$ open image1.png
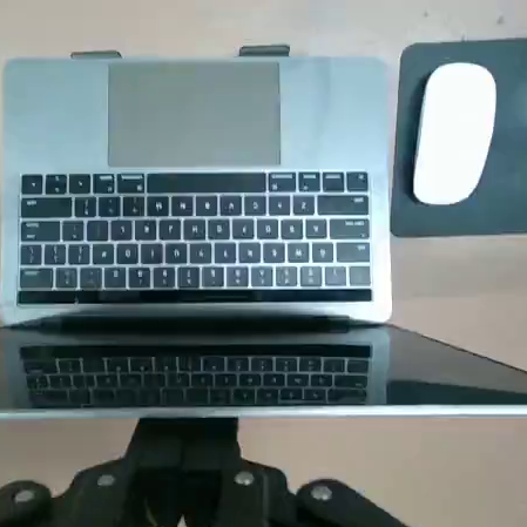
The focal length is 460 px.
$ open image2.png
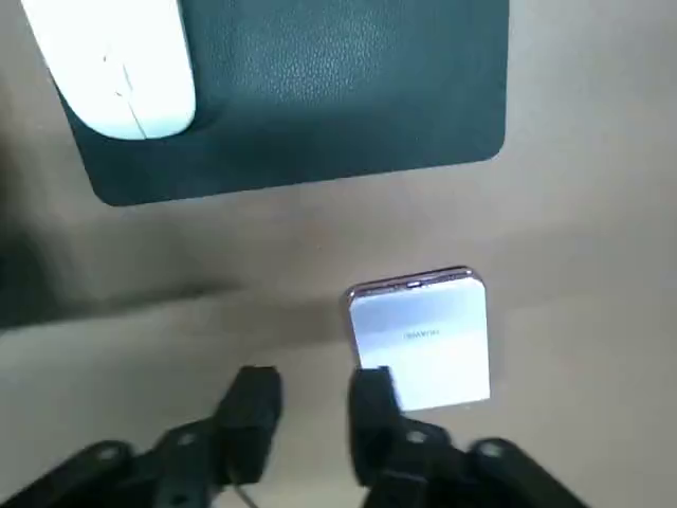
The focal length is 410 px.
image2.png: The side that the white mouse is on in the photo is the left.
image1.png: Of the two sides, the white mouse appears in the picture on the right.
